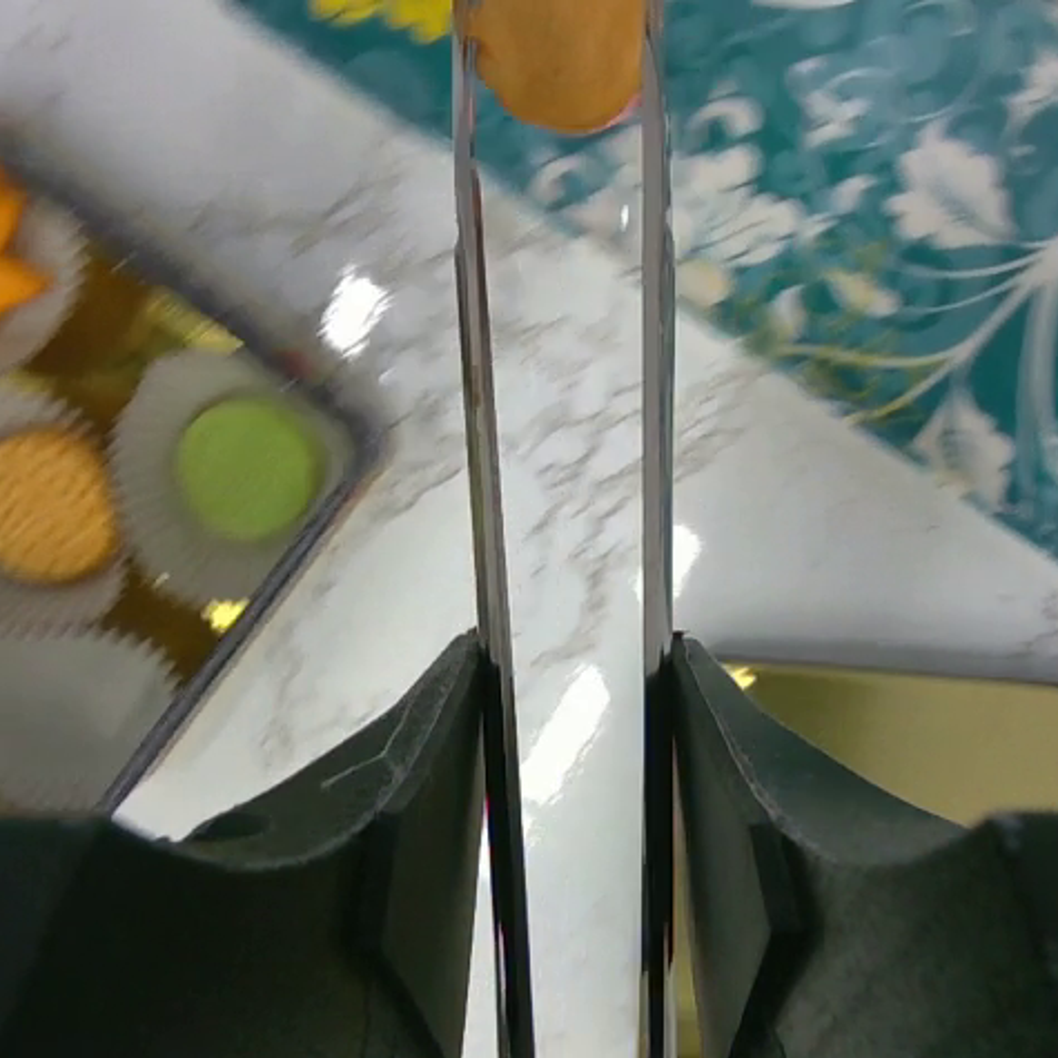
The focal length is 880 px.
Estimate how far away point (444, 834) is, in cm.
10.0
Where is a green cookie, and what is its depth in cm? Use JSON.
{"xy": [248, 455], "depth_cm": 27.6}
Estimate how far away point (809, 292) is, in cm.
28.0
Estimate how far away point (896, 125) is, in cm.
27.0
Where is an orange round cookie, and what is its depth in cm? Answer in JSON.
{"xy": [41, 513], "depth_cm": 26.8}
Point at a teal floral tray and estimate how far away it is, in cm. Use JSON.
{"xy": [1001, 221], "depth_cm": 27.6}
